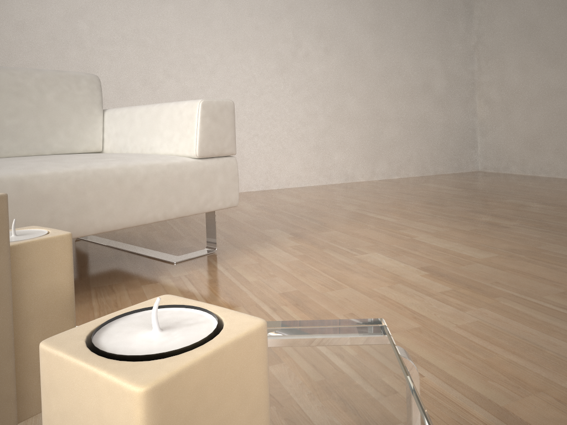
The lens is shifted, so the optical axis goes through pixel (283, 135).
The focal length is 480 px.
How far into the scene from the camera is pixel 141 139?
1837 mm

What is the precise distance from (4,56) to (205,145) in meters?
2.06

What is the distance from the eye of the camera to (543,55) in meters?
3.90

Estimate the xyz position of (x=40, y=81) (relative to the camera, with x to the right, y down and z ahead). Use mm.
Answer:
(-948, -208, 1888)

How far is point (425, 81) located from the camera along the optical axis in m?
4.32

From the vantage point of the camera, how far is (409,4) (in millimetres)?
4247

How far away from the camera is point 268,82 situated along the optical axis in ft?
12.2

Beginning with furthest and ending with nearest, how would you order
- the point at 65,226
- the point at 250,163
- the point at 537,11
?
the point at 537,11 > the point at 250,163 > the point at 65,226

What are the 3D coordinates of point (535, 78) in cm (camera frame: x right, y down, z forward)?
(207, -47, 398)

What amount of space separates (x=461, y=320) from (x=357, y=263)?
20.8 inches

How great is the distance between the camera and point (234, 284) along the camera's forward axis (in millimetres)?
1470

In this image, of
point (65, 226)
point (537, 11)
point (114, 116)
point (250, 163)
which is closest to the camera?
point (65, 226)

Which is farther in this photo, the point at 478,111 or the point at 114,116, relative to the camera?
the point at 478,111

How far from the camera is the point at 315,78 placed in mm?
3877

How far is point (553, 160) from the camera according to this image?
3.86 meters

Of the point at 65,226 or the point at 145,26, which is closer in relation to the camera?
the point at 65,226

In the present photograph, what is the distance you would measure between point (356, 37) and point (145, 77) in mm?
1748

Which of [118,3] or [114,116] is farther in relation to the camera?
[118,3]

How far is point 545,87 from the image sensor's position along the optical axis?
3.90 meters

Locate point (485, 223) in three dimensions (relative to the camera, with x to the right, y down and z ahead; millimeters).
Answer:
(924, 405, 2220)

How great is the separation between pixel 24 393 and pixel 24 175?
0.97 m

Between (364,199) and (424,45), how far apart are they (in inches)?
74.6

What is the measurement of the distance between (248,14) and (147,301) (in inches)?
140
